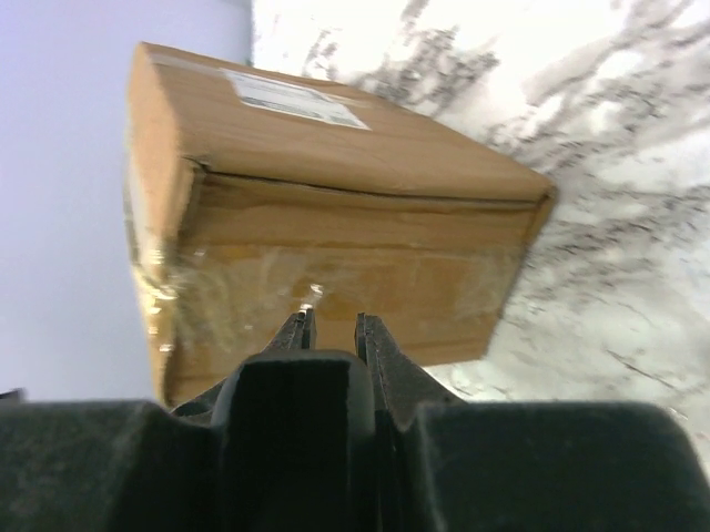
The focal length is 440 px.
Would you say the spot at pixel (x=62, y=417) or the spot at pixel (x=515, y=387) is farther from the camera?
Answer:
the spot at pixel (x=515, y=387)
How far from the camera would you say the spot at pixel (x=259, y=48) is?
Answer:
72.7cm
Find the distance between the spot at pixel (x=569, y=488) and the camera.
Answer:
3.3cm
I want to know how far the spot at pixel (x=244, y=265) is from the camera.
Answer:
19.3cm
What's the distance from my viewpoint to the spot at pixel (x=190, y=408)?
Answer:
7.7cm
How far away from the viewer does the spot at pixel (x=468, y=34) sit?
Answer:
31.1cm
